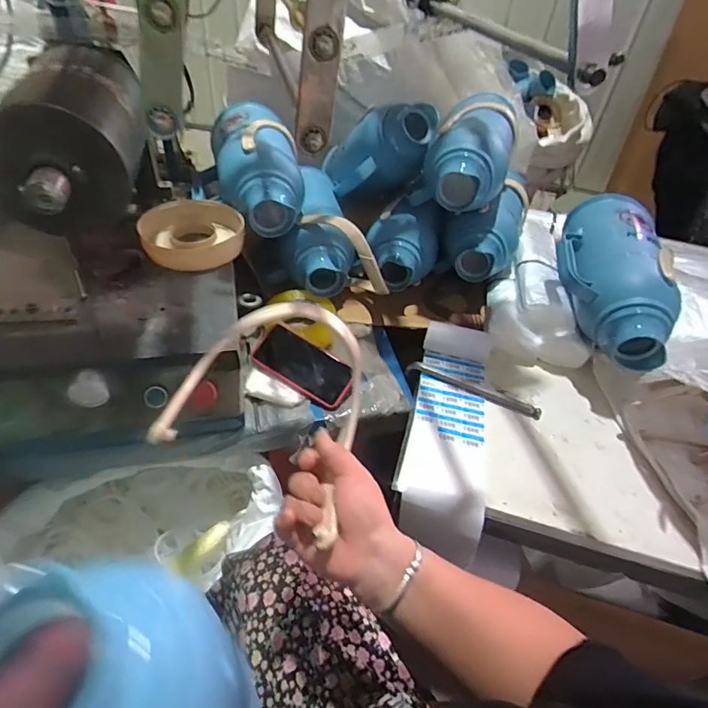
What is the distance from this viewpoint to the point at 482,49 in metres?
1.376

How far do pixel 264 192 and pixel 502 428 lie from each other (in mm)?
530

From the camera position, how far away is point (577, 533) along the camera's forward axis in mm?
587

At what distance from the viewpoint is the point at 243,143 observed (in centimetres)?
76.6

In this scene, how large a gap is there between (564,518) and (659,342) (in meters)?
0.290

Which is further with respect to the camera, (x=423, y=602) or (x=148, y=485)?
(x=148, y=485)

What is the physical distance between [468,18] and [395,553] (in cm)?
59.0

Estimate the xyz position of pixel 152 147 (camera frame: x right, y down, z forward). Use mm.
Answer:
(-326, -334, 746)

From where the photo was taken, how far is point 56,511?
2.170 ft

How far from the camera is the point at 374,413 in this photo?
2.404 ft

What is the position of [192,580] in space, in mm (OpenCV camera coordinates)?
(-252, 355, 721)

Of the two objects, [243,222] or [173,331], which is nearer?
[173,331]

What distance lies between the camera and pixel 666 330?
26.51 inches

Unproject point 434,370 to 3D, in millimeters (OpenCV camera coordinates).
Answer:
(137, 29, 783)

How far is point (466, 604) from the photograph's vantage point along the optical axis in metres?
0.364

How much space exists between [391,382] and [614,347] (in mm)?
351

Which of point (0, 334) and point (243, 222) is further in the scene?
point (243, 222)

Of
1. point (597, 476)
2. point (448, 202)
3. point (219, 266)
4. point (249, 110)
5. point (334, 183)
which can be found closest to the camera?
point (597, 476)

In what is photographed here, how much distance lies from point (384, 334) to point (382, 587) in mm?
565

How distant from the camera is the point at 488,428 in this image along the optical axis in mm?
700

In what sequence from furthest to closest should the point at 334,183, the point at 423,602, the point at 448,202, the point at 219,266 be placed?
the point at 334,183, the point at 448,202, the point at 219,266, the point at 423,602

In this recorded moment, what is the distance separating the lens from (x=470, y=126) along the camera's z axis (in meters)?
0.776

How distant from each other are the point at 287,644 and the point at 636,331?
24.42 inches
